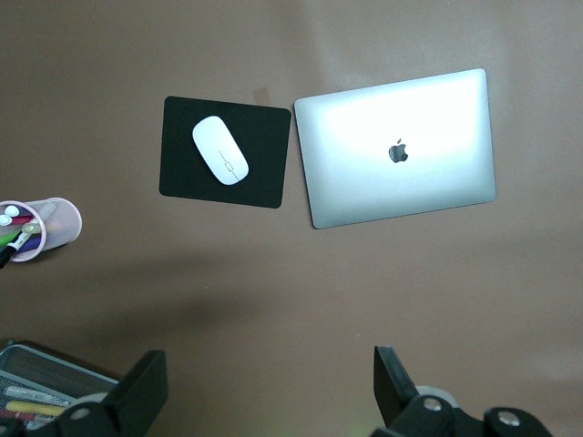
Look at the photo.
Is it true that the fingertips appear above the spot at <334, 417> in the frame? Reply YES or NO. YES.
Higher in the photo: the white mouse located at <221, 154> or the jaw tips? In the photo, the white mouse located at <221, 154> appears higher than the jaw tips.
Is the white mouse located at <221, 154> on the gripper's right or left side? Going by the photo, left.
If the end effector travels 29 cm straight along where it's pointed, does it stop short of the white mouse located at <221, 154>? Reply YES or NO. YES
